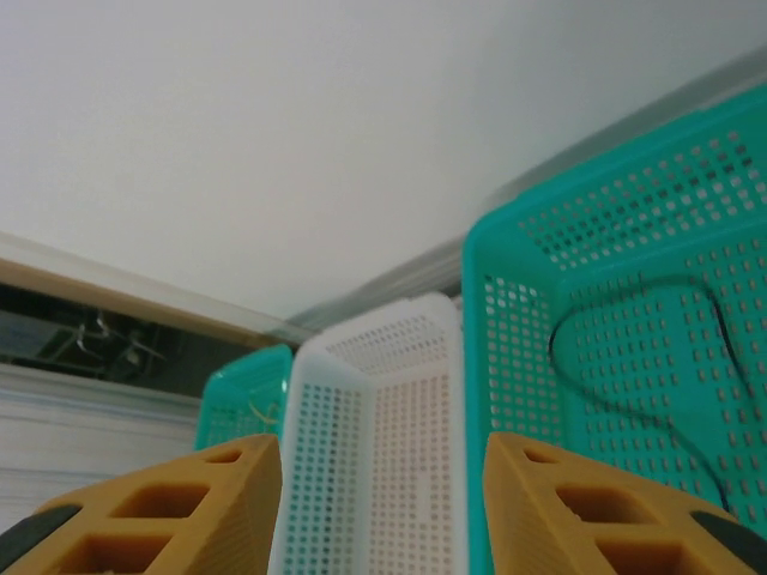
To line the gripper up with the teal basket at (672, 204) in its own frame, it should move 22.3 centimeters right and 3.6 centimeters down.
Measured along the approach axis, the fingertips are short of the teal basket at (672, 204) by 28.8 centimeters.
